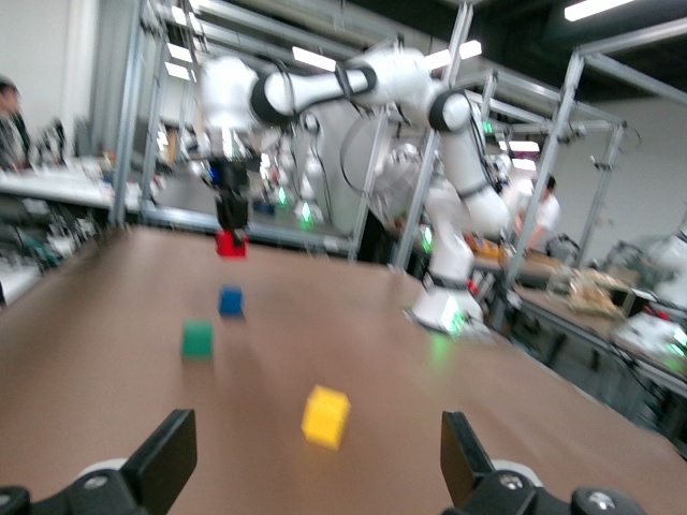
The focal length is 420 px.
Question: What is the Euclidean distance from the gripper fingertips to the yellow cube?
Answer: 44 centimeters

